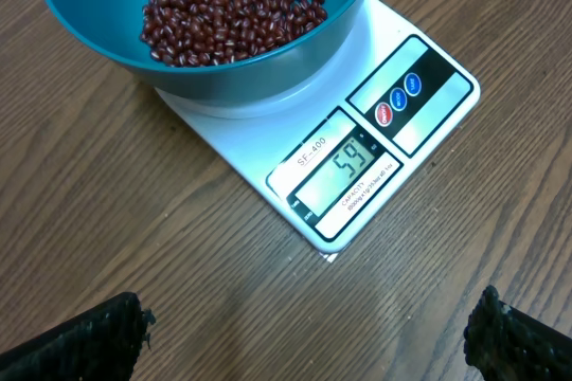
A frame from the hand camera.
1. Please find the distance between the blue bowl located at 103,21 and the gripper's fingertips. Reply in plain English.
I estimate 18.9 cm.
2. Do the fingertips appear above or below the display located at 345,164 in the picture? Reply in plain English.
The fingertips appear below the display located at 345,164 in the picture.
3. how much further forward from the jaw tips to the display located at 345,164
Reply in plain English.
12.6 cm more.
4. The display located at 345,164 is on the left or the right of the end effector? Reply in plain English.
Right, that's it.
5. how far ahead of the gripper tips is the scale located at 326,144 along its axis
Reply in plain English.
13.3 cm forward.
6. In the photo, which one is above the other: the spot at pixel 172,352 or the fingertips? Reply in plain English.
In the photo, the fingertips are above the spot at pixel 172,352.
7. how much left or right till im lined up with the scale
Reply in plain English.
Looks like 0.9 cm to the right.
